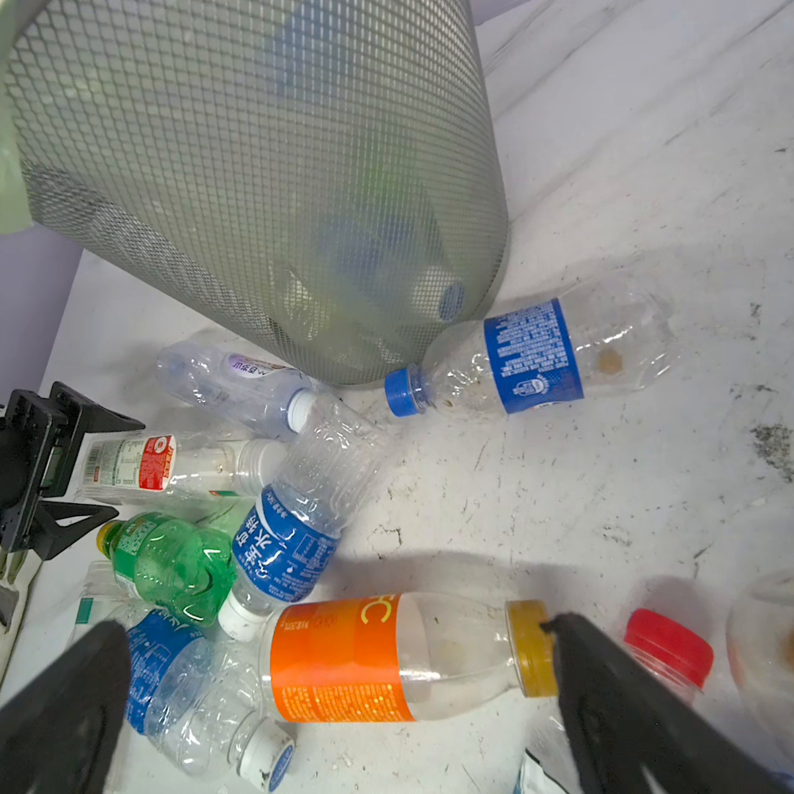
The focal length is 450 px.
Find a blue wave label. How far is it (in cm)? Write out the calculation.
Position in the image: (282, 552)
Edges: (244, 521), (318, 580)
Apparent size = sqrt((318 - 244)^2 + (580 - 521)^2) = 95 px
Actual size ≈ 6.0 cm
Distance = focal length * actual size / apparent size = 450 * 6.0 / 95 = 28.4 cm
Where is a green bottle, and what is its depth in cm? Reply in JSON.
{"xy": [172, 558], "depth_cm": 33.0}
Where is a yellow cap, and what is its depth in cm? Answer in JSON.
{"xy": [529, 640], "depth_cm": 21.5}
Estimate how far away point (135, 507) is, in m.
0.450
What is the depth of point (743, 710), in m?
0.200
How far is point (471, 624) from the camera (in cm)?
22.9
